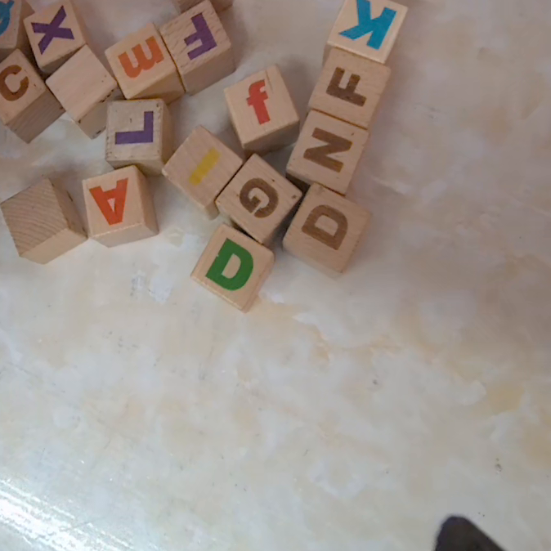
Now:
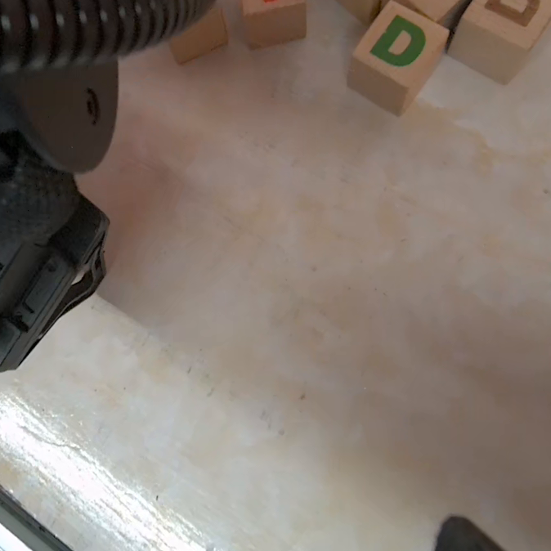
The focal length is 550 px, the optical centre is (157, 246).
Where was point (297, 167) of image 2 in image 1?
[159, 367]
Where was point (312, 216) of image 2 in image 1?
[176, 415]
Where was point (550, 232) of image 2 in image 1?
[380, 421]
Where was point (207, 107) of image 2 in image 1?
[72, 308]
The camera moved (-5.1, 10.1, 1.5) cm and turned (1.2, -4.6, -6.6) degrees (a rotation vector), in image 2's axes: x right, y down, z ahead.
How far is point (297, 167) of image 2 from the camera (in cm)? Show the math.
Match in image 1: (159, 367)
Lens distortion: small, but non-square pixels can throw off triangulation
Depth by eye ≈ 26.8 cm
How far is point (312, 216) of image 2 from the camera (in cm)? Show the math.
Match in image 1: (176, 415)
Lens distortion: small, but non-square pixels can throw off triangulation
Depth by eye ≈ 26.1 cm
